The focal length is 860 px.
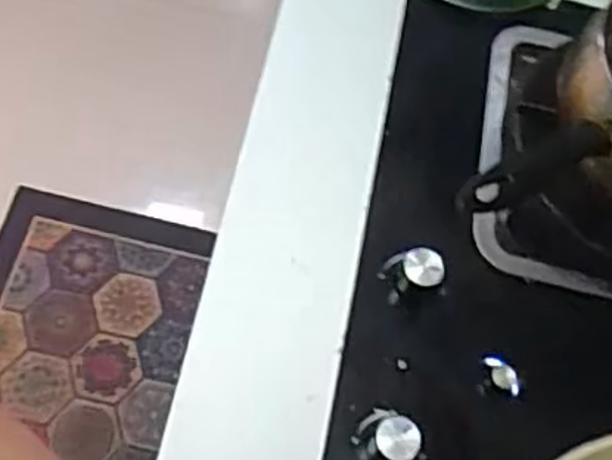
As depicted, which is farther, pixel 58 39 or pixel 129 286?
pixel 58 39

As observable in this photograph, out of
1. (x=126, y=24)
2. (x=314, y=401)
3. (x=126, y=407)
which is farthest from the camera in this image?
(x=126, y=24)

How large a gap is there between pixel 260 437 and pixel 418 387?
4.81 inches

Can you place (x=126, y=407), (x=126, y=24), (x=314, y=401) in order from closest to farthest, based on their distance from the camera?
(x=314, y=401)
(x=126, y=407)
(x=126, y=24)

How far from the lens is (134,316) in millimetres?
1420

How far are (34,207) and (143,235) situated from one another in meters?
0.20

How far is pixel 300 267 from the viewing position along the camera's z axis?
26.42 inches

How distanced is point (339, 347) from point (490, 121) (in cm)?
27.7

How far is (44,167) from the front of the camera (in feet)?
7.19

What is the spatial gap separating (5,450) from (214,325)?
0.26 metres

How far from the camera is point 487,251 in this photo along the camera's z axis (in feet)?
2.29

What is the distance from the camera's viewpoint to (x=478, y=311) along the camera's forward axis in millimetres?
680

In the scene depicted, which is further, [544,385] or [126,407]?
[126,407]

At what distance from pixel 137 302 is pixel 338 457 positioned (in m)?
0.87

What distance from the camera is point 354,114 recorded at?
2.402 ft

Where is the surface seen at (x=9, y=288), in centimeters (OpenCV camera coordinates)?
(-48.3, 9.4, 140.8)

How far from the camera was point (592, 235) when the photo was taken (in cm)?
71.2

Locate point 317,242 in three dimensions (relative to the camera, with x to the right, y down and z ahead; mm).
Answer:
(9, 10, 683)

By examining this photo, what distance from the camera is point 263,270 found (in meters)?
0.67

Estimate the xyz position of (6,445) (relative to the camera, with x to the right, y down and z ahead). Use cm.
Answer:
(-13.4, 9.7, 39.2)

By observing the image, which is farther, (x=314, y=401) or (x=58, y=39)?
(x=58, y=39)

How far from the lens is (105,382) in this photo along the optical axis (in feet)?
4.46

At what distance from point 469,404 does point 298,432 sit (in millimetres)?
131
